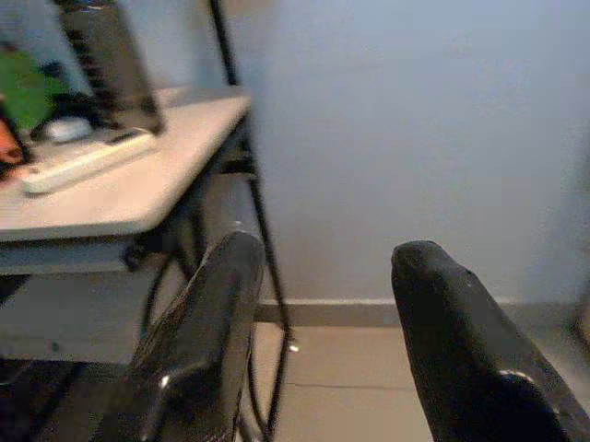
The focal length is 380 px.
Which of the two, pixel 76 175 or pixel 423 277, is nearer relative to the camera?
pixel 423 277

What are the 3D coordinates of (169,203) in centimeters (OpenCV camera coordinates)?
(-13.8, -1.7, 40.2)

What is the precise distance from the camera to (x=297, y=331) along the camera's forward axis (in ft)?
3.641

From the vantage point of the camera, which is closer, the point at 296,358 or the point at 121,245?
the point at 121,245

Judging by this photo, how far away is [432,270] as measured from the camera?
0.080m

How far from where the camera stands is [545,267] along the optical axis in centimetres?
87.5

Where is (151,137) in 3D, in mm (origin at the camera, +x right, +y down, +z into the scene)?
(-189, -107, 485)

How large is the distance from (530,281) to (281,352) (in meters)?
0.648

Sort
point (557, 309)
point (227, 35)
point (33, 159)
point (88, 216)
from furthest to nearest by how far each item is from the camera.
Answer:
point (557, 309) > point (227, 35) > point (33, 159) > point (88, 216)

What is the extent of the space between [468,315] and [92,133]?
0.629 m

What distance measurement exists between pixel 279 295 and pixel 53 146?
1.962 ft

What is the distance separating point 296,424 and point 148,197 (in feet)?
2.389

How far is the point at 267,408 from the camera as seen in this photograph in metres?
0.890

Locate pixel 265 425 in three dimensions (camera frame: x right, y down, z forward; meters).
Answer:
(-0.072, 0.459, 0.833)

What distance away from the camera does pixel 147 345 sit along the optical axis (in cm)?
6.1

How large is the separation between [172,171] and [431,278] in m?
0.400

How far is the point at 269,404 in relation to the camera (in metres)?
0.894

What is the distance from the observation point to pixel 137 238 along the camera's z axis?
15.15 inches

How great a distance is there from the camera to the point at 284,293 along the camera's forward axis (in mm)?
1060

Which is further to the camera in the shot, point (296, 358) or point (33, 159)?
point (296, 358)

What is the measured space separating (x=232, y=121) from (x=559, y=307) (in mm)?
910

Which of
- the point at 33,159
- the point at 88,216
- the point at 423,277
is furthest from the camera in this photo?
the point at 33,159

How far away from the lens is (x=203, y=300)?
0.067m
